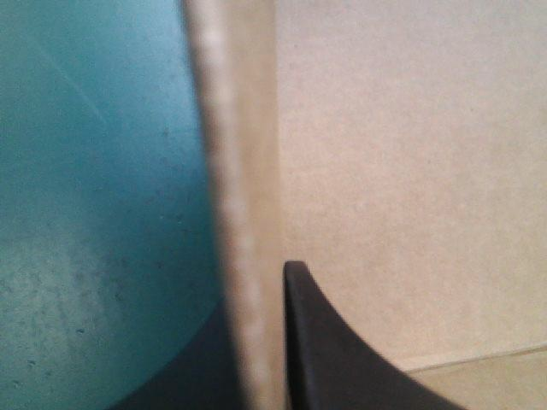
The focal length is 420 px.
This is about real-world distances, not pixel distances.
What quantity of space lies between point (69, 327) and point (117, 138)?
0.101m

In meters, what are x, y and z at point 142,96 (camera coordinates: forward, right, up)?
(0.225, -0.068, 0.046)

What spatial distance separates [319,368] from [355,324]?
6.25 inches

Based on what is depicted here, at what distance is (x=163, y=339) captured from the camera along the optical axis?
227mm

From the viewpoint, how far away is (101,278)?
0.732 ft

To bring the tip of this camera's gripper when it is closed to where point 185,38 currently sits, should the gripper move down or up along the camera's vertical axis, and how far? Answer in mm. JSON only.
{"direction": "up", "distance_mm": 110}

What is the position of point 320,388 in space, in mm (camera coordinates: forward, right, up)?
(63, 7, -30)

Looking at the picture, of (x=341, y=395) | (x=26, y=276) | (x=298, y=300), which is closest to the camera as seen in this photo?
(x=341, y=395)

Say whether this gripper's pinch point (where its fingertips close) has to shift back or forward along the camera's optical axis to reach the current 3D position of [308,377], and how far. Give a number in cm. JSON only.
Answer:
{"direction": "back", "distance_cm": 5.4}

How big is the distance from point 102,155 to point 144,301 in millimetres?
80

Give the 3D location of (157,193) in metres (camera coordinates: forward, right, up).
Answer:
(0.226, -0.060, -0.005)

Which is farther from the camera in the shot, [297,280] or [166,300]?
[166,300]

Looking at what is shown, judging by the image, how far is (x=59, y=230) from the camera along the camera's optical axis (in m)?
0.220

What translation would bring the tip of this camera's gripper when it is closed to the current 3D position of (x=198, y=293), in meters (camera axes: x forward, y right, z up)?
(0.109, -0.040, -0.028)

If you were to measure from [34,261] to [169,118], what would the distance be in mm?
101

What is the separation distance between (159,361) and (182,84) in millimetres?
149

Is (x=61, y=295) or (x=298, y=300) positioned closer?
(x=298, y=300)

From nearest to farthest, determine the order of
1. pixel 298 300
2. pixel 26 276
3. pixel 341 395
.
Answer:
pixel 341 395, pixel 298 300, pixel 26 276

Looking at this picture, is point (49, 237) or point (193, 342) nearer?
point (193, 342)

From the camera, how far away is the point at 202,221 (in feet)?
0.749

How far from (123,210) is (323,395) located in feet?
0.605

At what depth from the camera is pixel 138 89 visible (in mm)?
225

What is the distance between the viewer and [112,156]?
22.3cm

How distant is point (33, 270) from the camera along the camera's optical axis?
0.719 feet

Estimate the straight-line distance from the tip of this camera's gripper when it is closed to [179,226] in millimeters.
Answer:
118

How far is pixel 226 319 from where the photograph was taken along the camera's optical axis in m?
0.087

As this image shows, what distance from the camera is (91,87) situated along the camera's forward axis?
222 mm
